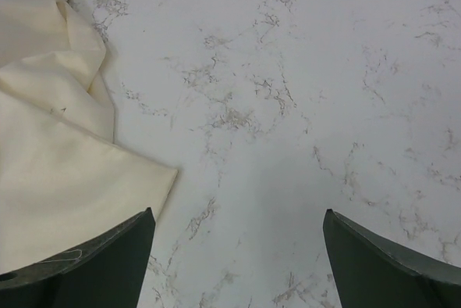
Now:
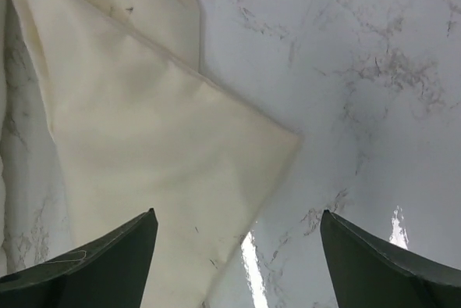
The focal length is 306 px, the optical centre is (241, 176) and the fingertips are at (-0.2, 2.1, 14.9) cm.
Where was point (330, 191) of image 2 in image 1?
[203, 202]
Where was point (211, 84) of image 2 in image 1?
[119, 148]
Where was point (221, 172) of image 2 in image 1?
[125, 203]
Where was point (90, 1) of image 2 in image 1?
[37, 106]
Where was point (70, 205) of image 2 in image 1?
[3, 246]
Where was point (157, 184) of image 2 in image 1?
[76, 219]
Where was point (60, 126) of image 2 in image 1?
[3, 188]
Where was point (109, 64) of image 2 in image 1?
[45, 140]
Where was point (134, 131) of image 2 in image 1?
[61, 184]
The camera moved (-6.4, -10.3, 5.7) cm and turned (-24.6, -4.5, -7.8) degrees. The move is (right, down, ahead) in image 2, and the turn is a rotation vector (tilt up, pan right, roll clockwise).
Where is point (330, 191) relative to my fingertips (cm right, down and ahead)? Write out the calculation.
Same point in image 1: (203, 202)
Lens distortion: small
Corrected for the turn = (203, 202) rotated by (24.6, 4.5, 7.8) degrees = (232, 63)
Shift in y = 63 - 191 = -128 px
Pixels from centre = 63 - 176 = -113 px
Depth = (focal length * move down - pixels from centre * move ahead) / shift = (306 * (-10.3) - (-113) * 5.7) / (-128) = (-3151.8 - (-644.1)) / (-128) = -2507.7 / (-128) = 19.6 cm
Right of the camera = (x - centre x) * depth / focal length = (330 - 241) * 19.6 / 306 = 5.7 cm
Down from the camera = (y - centre y) * depth / focal length = (191 - 176) * 19.6 / 306 = 1.0 cm
From the fingertips = (right, down, depth) - fingertips = (5.7, 1.0, 19.6) - (-0.2, 2.1, 14.9) = (5.9, -1.1, 4.7) cm
Is that point where the fingertips would close? no
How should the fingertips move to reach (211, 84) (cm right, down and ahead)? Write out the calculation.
Same point in image 1: (119, 148)
Lens distortion: small
Corrected for the turn = (119, 148) rotated by (24.6, 4.5, 7.8) degrees = (145, -14)
Shift in y = -14 - 84 = -98 px
Pixels from centre = -14 - 176 = -190 px
Depth = (focal length * move down - pixels from centre * move ahead) / shift = (306 * (-10.3) - (-190) * 5.7) / (-98) = (-3151.8 - (-1083)) / (-98) = -2068.8 / (-98) = 21.1 cm
Right of the camera = (x - centre x) * depth / focal length = (211 - 241) * 21.1 / 306 = -2.1 cm
Down from the camera = (y - centre y) * depth / focal length = (84 - 176) * 21.1 / 306 = -6.3 cm
From the fingertips = (right, down, depth) - fingertips = (-2.1, -6.3, 21.1) - (-0.2, 2.1, 14.9) = (-1.9, -8.4, 6.2) cm
Is that point where the fingertips would close? no
